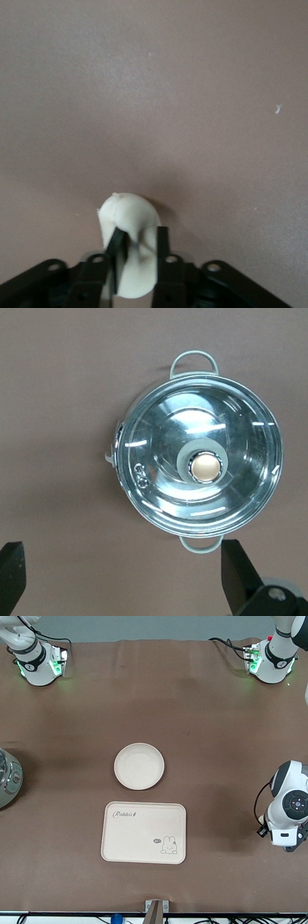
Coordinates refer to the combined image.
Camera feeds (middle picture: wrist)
the pot at column 199, row 462 - width (cm): 25
